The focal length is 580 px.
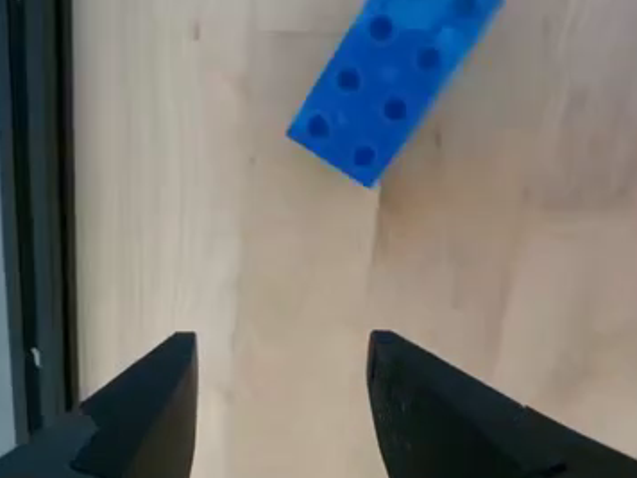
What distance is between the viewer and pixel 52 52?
7.25 inches

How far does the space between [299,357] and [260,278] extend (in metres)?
0.03

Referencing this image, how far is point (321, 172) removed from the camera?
7.84 inches

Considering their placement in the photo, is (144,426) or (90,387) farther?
(90,387)

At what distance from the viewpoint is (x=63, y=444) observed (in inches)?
2.34

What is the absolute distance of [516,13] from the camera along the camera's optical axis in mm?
182

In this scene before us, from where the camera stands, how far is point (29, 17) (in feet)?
0.58

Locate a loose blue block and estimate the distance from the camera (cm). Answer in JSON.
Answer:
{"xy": [394, 61], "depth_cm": 16.9}

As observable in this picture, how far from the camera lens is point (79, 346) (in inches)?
8.88

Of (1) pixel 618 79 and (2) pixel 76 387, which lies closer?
(1) pixel 618 79

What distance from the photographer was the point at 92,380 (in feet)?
0.75

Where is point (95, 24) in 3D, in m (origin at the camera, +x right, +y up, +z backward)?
(-0.077, 0.074, -0.193)

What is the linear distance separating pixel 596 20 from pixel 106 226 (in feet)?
0.57

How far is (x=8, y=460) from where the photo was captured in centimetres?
5.6

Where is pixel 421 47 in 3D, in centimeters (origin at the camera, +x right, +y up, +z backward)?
(2.8, 5.3, -16.8)

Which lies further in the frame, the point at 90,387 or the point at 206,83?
the point at 90,387

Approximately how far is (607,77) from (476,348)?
94mm

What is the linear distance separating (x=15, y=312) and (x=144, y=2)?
0.400 feet
